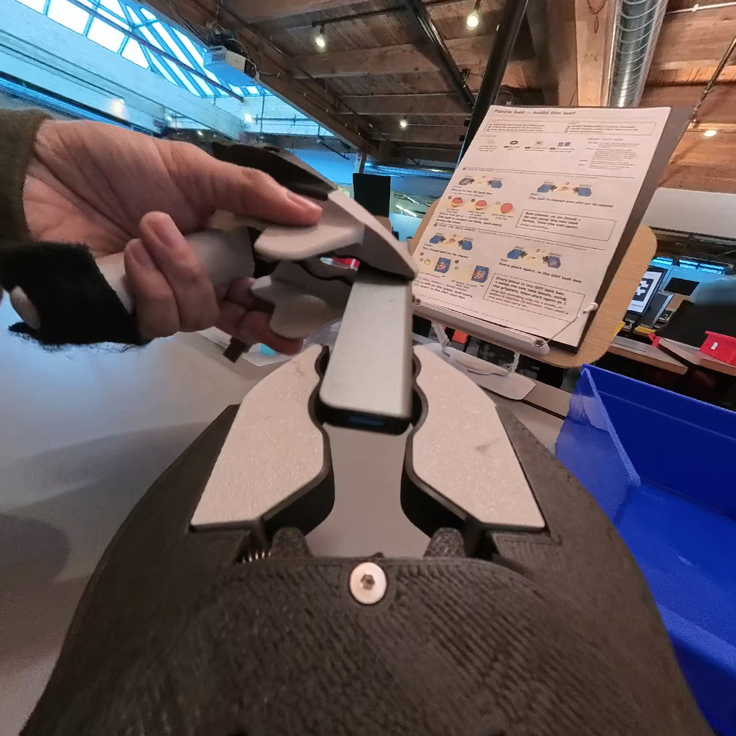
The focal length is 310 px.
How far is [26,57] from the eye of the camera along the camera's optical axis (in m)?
4.185

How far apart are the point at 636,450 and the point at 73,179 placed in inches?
20.21

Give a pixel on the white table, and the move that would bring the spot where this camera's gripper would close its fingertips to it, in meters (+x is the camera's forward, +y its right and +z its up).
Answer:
(99, 418), offset (0.094, -0.207, -0.047)

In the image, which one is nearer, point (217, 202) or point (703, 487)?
point (217, 202)

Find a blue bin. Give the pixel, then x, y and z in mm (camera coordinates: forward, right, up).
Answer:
[657, 458], at (345, 323, -101)

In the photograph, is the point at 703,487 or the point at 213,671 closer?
the point at 213,671

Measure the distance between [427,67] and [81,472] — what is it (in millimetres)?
5797

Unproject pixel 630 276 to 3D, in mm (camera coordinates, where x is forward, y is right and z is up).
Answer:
(418, 355, 123)

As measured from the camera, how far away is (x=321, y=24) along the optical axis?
13.763ft

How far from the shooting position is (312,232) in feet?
0.458

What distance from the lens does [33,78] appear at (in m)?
4.313

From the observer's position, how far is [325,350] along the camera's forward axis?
0.393ft

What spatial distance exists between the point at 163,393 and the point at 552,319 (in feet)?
1.584

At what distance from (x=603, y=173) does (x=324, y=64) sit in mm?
6371

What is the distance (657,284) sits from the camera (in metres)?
2.020

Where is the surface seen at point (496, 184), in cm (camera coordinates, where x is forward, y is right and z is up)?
(53.0, 22.1, 31.5)

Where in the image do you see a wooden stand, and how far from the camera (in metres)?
(630, 278), 0.418 metres

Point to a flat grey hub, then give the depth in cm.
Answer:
(368, 338), 11.9 cm

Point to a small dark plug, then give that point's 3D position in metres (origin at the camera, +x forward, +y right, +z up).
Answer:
[235,350], at (0.264, -0.114, 0.015)

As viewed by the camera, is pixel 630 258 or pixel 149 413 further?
pixel 630 258

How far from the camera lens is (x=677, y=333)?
2113 millimetres

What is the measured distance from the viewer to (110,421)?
0.239 m
